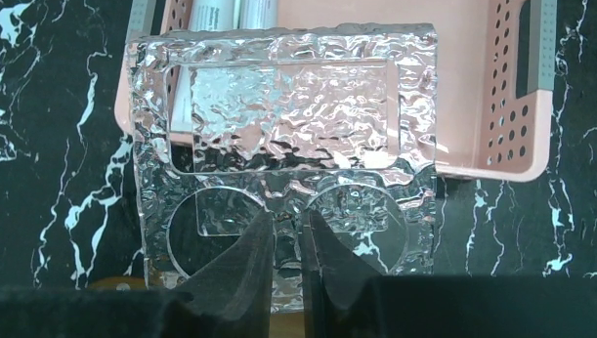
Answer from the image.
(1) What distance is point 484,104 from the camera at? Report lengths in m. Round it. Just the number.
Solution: 0.37
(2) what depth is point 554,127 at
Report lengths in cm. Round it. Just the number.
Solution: 37
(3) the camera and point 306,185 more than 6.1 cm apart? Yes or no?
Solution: yes
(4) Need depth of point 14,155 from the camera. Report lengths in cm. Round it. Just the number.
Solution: 37
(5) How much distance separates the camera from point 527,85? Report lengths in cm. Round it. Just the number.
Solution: 30
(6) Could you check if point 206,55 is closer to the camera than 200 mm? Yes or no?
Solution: yes
